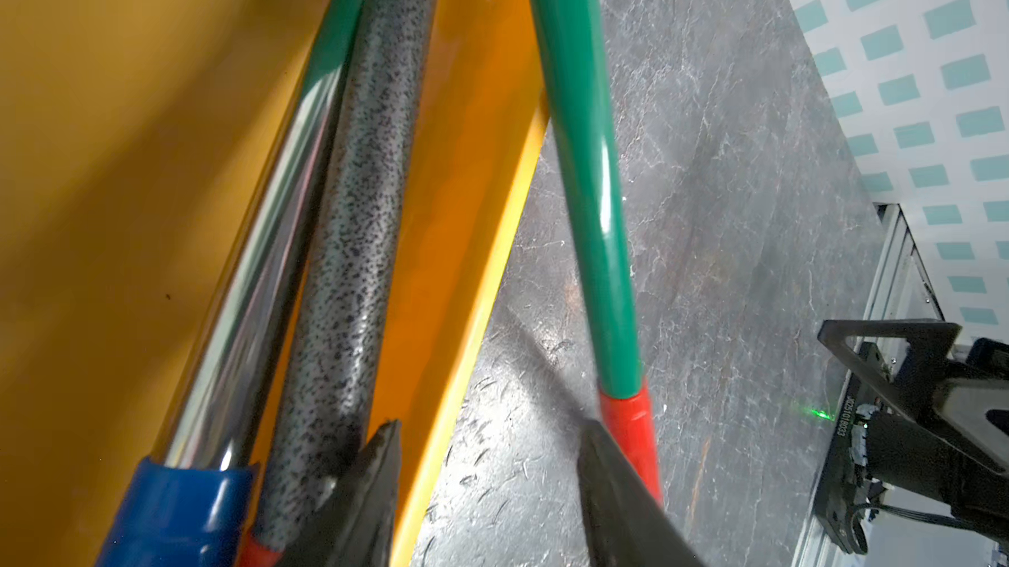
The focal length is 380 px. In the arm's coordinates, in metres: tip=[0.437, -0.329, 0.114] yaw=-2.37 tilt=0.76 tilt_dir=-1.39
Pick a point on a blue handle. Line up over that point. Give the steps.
Blue handle: at (175, 534)
Going straight down, the gripper lands at: (453, 424)
Gap right in the picture ≈ -0.064 m
Gap up in the picture ≈ -0.009 m
Picture right, in the arm's axes = (cos(yaw), sin(yaw)) = (cos(-2.37), sin(-2.37)) = (-0.717, -0.697)
Picture up, in the arm's axes = (-sin(yaw), cos(yaw)) = (0.697, -0.717)
Move = gap right × picture right + gap up × picture up = -0.064 × (-0.717, -0.697) + (-0.009) × (0.697, -0.717) = (0.040, 0.051) m
Target = tip + move = (0.437, -0.329) + (0.040, 0.051) = (0.477, -0.278) m
Length of the move = √(0.040² + 0.051²) = 0.065 m
Lined up already (within 0.02 m)? 0.065 ≥ 0.02, so no
